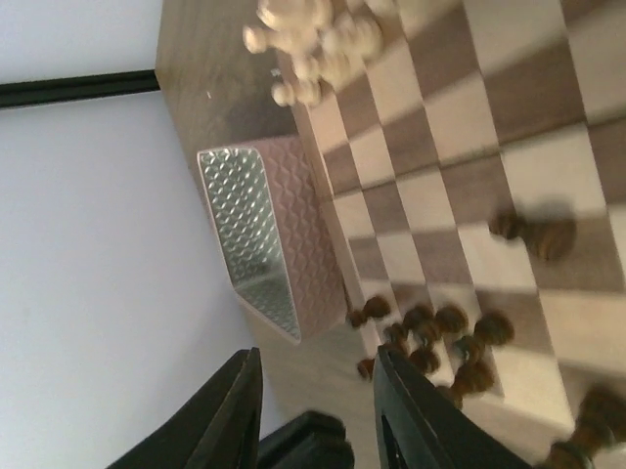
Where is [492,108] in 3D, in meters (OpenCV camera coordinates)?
(0.069, -0.048, 0.144)

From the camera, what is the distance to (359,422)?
0.391 meters

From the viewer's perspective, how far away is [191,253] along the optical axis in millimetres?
697

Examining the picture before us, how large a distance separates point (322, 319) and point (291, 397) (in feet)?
0.956

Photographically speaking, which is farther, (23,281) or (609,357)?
(23,281)

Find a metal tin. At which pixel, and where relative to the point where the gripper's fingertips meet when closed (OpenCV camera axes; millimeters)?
[264, 234], offset (-57, -34, 364)

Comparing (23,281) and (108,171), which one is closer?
(23,281)

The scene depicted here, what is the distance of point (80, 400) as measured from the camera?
0.583m

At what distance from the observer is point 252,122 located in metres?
0.390

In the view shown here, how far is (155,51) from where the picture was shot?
2.192ft

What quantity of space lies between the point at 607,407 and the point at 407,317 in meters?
0.093

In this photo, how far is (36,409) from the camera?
55.9cm

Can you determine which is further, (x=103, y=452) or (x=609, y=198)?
(x=103, y=452)

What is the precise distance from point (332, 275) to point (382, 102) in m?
0.169

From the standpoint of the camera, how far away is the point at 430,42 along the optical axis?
0.520 ft

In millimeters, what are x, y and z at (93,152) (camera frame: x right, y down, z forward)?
(-381, -143, 662)

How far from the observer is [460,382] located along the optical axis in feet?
0.607

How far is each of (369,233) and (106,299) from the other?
552 mm
